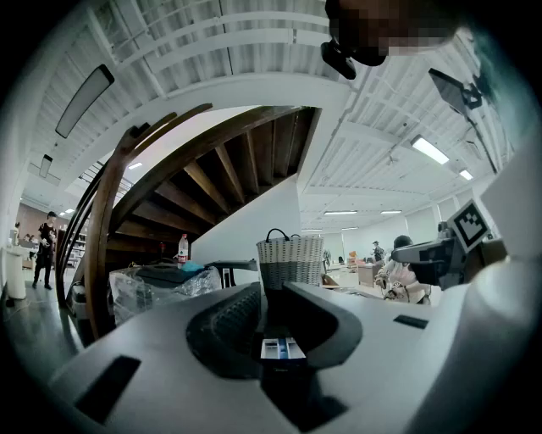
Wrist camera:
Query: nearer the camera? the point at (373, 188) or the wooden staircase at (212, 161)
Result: wooden staircase at (212, 161)
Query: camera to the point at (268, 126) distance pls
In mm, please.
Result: 1017
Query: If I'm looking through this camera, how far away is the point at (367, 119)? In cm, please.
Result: 114.4
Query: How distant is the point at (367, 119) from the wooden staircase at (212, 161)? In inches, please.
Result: 74.8
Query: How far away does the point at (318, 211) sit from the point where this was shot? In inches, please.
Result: 156.8
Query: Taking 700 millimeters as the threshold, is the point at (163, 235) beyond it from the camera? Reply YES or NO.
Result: YES
